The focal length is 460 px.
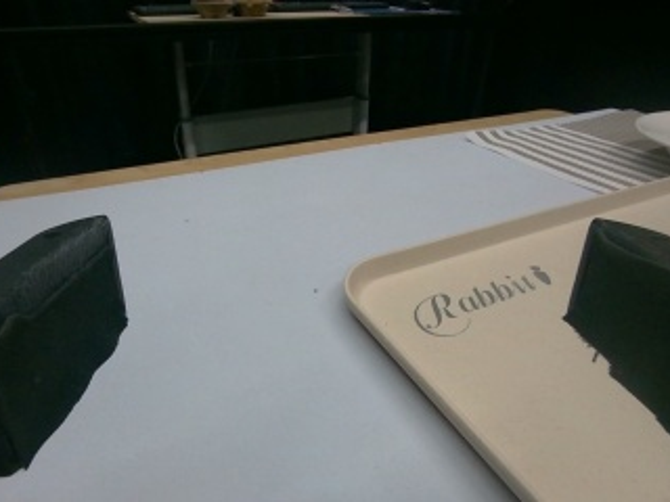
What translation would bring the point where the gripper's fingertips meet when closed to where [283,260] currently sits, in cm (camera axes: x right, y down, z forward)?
(-3.5, 1.1, 20.0)

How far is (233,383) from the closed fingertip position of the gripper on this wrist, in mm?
133

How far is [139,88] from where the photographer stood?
1.541 metres

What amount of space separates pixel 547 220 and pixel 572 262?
1.80 inches

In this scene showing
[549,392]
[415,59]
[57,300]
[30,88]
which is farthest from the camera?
[415,59]

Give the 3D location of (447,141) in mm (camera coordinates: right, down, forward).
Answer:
(129, -128, 533)

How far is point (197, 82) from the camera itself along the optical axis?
1663mm

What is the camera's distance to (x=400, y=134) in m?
0.629

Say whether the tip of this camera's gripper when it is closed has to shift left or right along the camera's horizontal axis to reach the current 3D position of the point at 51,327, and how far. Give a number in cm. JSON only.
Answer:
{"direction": "left", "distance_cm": 4.4}

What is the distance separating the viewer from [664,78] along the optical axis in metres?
1.020

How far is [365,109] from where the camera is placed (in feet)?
5.407

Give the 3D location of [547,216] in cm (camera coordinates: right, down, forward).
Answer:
(15.5, -2.5, 34.0)

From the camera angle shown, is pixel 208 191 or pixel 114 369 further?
pixel 208 191

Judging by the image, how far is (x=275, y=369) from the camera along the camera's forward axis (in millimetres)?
222

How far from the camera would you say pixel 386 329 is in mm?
245

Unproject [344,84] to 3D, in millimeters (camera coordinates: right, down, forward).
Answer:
(34, -644, 1759)

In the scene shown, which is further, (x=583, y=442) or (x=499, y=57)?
(x=499, y=57)

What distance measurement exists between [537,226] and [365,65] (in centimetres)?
139.4

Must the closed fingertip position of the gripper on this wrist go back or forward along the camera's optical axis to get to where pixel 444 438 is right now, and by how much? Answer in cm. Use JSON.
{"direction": "forward", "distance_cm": 8.3}

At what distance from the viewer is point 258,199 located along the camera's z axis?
1.275 ft

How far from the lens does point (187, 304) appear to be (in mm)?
263

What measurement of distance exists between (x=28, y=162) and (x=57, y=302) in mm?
1553

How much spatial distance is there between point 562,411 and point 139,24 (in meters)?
1.155

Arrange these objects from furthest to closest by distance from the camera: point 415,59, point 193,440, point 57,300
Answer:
point 415,59, point 193,440, point 57,300

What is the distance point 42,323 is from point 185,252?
25.5 cm

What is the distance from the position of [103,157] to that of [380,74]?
1.027 meters

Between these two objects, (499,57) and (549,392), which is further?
(499,57)
